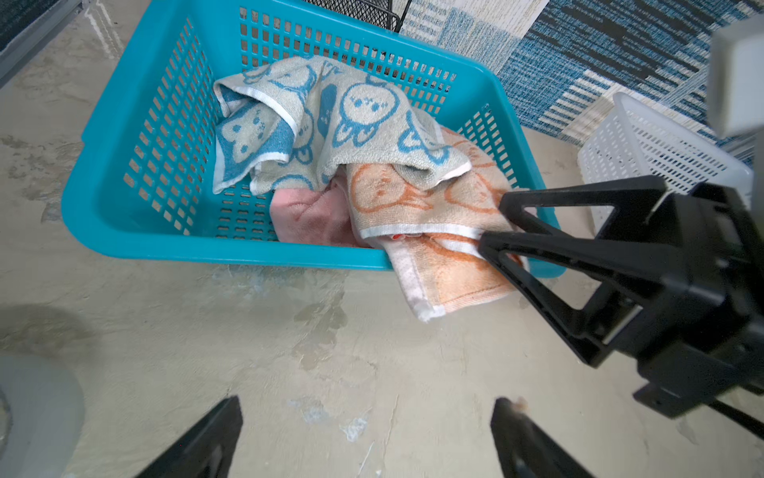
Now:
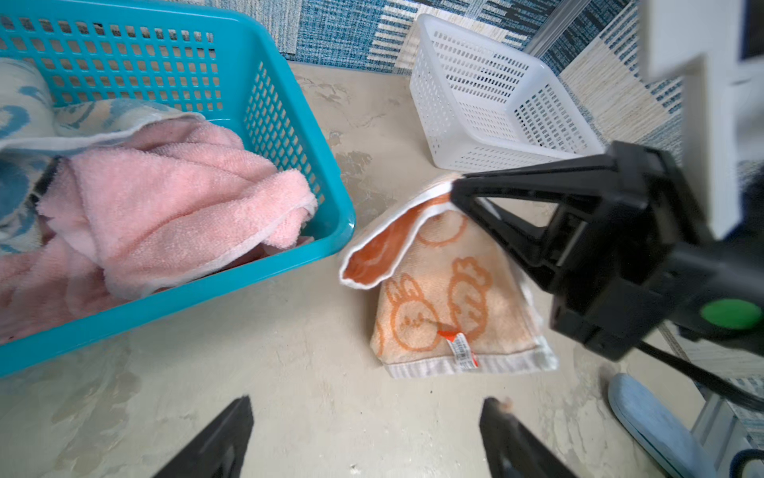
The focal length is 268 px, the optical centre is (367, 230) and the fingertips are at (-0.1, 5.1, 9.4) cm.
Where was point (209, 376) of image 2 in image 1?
[390, 340]
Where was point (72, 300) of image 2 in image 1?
[326, 235]
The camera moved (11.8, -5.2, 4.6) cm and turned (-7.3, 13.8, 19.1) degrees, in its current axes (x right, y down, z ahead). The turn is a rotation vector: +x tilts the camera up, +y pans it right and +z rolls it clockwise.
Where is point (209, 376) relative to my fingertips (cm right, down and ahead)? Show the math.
Match in image 1: (390, 340)
Lens distortion: small
Corrected for the turn = (390, 340) rotated by (7.3, -13.8, -19.1) degrees = (354, 299)
Disparity in x = 354 - 209 = 145 px
Pixels from centre = 354 - 367 = -13 px
Depth = (focal length * move right - pixels from centre * move ahead) / disparity = (268 * 11.8 - (-13) * 4.6) / 145 = (3162.4 - (-59.8)) / 145 = 3222.2 / 145 = 22.2 cm
Right of the camera ~ -13.0 cm
Down from the camera ~ 11.3 cm
Offset = (right, down, depth) - fingertips = (-13.0, 11.3, 22.2) - (-0.1, 5.1, 9.4) = (-12.9, 6.2, 12.8) cm
Would the fingertips close on that exact spot? no
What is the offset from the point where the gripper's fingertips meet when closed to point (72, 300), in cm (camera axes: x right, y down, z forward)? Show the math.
Match in image 1: (326, 235)
Lens distortion: small
Corrected for the turn = (326, 235) rotated by (7.3, -13.8, -19.1) degrees = (255, 226)
Disparity in x = 255 - 72 = 183 px
Pixels from centre = 255 - 367 = -112 px
Depth = (focal length * move right - pixels from centre * move ahead) / disparity = (268 * 11.8 - (-112) * 4.6) / 183 = (3162.4 - (-515.2)) / 183 = 3677.6 / 183 = 20.1 cm
Right of the camera ~ -22.1 cm
Down from the camera ~ 5.0 cm
Offset = (right, down, depth) - fingertips = (-22.1, 5.0, 20.1) - (-0.1, 5.1, 9.4) = (-22.0, -0.1, 10.7) cm
Would the fingertips close on that exact spot? no
